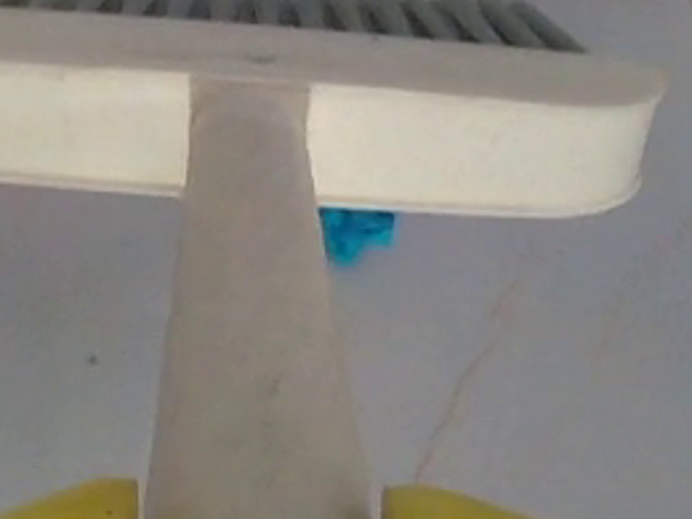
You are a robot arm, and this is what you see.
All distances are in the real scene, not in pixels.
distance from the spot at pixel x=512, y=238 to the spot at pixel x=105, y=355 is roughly 6.8 inches
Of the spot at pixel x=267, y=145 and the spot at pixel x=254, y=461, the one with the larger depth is the spot at pixel x=267, y=145.
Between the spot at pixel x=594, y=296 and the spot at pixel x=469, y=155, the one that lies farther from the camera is the spot at pixel x=594, y=296.
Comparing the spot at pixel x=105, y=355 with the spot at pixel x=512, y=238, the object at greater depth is the spot at pixel x=512, y=238.
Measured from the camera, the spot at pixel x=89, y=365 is 13.1 inches away.
